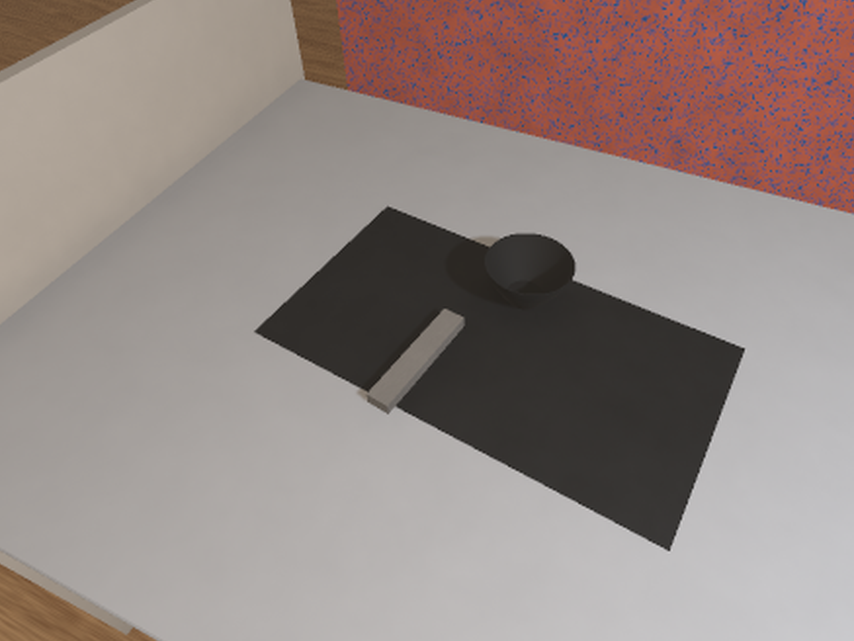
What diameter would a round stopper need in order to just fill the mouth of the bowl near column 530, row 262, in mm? About 99 mm
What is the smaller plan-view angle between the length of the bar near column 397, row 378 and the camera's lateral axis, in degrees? About 55°
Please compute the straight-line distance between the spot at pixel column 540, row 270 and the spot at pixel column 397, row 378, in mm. About 228 mm
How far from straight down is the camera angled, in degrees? About 42°
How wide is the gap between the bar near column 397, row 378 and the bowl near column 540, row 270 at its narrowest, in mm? About 49 mm
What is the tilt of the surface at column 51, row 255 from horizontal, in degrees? About 90°
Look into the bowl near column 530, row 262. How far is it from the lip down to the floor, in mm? About 50 mm
